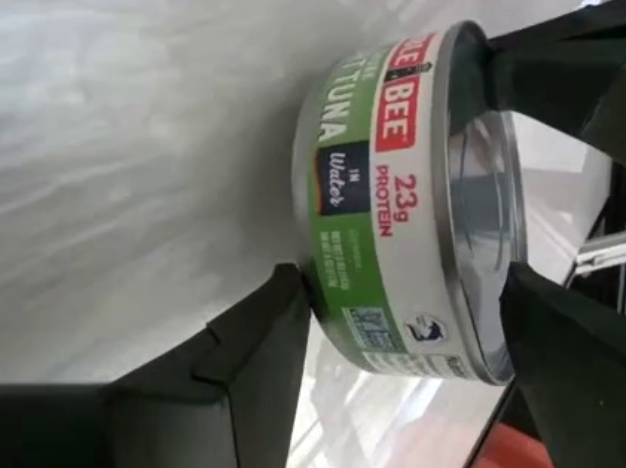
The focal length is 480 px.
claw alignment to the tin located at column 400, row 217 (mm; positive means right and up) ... [-2, +22]
